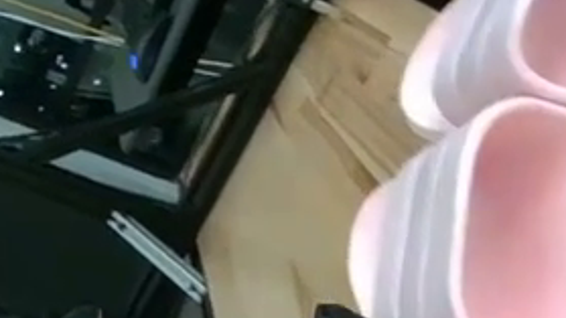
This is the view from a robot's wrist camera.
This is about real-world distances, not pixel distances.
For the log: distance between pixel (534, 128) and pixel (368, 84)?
Just about 0.342m.

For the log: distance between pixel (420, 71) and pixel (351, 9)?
Just about 0.350m.

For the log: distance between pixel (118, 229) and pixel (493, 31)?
Just about 0.603m.

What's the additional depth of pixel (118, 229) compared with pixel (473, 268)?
Just about 0.549m.

